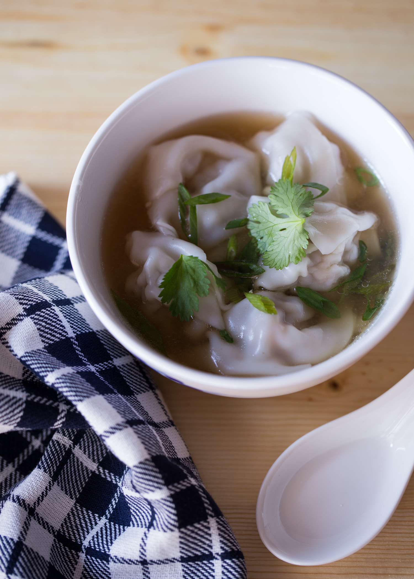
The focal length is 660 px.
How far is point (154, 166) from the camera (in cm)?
25.8
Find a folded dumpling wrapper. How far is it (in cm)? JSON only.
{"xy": [204, 179], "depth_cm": 26.4}
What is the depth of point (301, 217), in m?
0.224
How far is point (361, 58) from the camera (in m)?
0.308
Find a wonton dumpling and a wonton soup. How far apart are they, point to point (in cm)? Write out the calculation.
Wonton dumpling: pixel (277, 337), depth ~ 22.8 cm
Wonton soup: pixel (250, 244), depth ~ 24.1 cm
Offset across the image ~ 3.4 cm
Depth offset = 24.1 - 22.8 = 1.3 cm
Total distance = sqrt(offset across the image**2 + depth offset**2) = sqrt(3.4**2 + 1.3**2) = 3.6 cm
